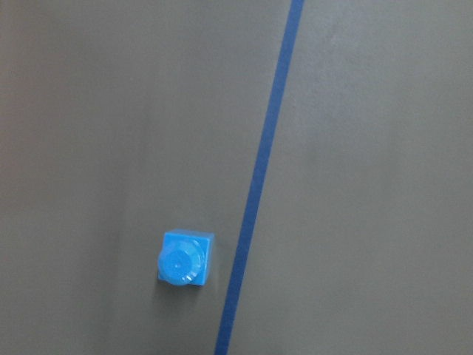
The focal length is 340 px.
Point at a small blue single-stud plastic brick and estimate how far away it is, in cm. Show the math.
Position in the image: (185, 259)
Edges: (181, 285), (188, 230)
Size in the image = sqrt((188 - 181)**2 + (285 - 230)**2) = 55 px
True size ~ 3.9 cm
Depth = focal length * true size / size in the image = 340 * 3.9 / 55 = 24.1 cm
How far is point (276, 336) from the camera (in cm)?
24.2
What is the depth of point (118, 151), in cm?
25.7
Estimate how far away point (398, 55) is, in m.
0.261
